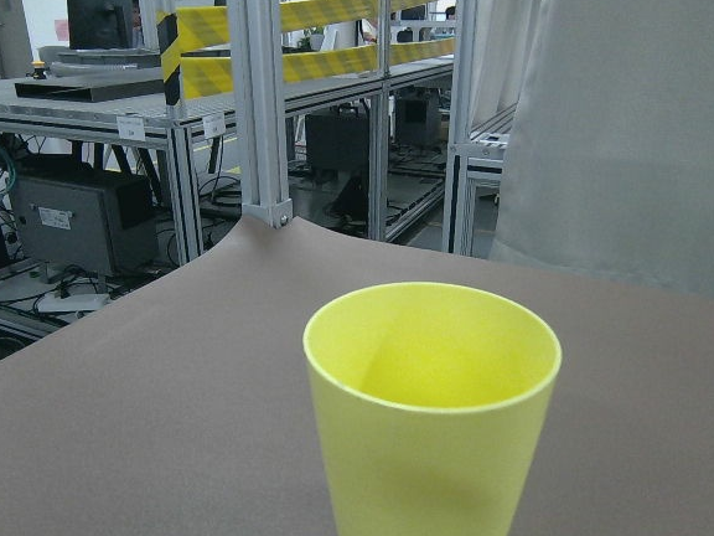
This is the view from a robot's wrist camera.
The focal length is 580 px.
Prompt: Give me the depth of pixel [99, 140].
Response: 139.8 cm.

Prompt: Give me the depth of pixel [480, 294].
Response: 20.2 cm.

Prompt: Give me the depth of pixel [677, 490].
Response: 24.1 cm.

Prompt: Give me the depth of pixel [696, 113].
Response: 84.5 cm.

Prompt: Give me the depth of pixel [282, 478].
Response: 24.8 cm.

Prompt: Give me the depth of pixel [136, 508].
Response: 23.4 cm.

